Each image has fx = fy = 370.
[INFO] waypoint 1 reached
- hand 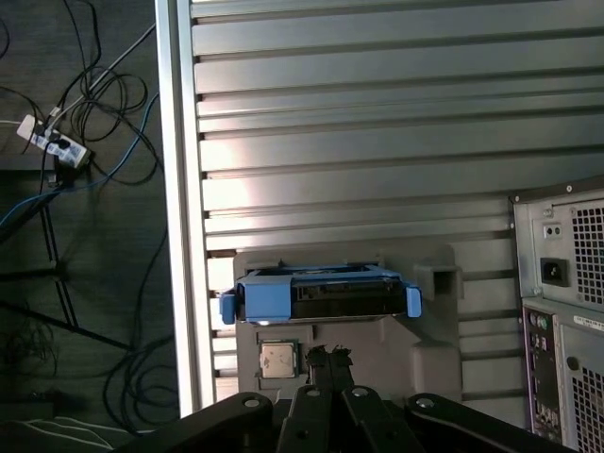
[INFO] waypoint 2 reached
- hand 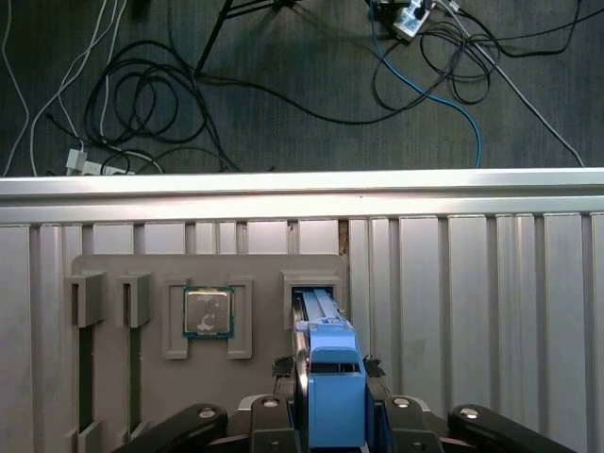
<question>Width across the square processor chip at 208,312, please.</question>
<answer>1.4 inches.</answer>
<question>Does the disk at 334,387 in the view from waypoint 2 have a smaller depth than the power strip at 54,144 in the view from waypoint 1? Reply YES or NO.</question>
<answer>YES.</answer>
